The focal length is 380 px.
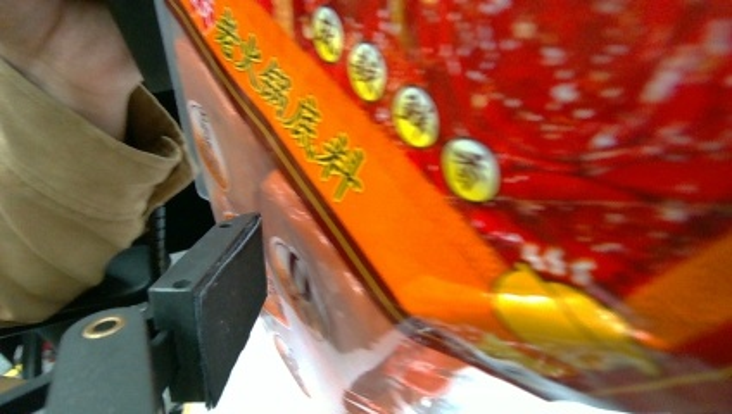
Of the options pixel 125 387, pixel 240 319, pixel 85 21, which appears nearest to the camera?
pixel 125 387

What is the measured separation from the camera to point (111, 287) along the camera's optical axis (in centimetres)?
33.6

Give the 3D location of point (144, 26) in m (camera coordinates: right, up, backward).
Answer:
(-0.108, 0.088, -0.182)

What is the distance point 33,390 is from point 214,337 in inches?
1.13

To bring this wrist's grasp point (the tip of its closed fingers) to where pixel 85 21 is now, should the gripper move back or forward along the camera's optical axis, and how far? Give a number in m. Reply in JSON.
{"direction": "forward", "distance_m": 0.081}

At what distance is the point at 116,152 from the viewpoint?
0.237m

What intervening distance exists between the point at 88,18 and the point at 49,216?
0.142 m

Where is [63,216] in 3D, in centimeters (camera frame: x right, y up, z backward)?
(-20.9, -0.7, -25.7)

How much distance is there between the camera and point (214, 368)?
75mm

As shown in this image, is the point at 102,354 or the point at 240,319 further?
the point at 240,319

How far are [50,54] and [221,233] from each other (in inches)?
7.34

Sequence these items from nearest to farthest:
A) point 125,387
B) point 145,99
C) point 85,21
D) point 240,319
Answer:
1. point 125,387
2. point 240,319
3. point 85,21
4. point 145,99

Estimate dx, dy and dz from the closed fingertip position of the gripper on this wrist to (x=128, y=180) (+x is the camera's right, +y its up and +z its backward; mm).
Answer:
(-169, 25, -140)

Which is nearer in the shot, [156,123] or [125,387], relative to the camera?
[125,387]

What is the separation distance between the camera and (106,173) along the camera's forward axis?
9.63 inches

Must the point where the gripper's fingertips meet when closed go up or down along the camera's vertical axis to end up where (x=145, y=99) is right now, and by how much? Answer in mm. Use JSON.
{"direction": "up", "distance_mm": 78}

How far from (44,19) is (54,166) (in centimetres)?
8.9

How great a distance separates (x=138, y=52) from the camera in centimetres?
18.7

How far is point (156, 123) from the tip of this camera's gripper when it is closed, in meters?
0.223

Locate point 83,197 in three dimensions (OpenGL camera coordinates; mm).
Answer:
(-188, 6, -249)

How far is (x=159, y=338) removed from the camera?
67mm

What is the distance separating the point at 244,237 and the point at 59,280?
0.293 meters

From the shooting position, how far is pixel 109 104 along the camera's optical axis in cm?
22.4

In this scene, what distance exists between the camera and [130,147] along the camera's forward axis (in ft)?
0.784

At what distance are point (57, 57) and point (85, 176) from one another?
0.248 ft

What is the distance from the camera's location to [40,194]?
0.243m

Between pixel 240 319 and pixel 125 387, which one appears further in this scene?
pixel 240 319
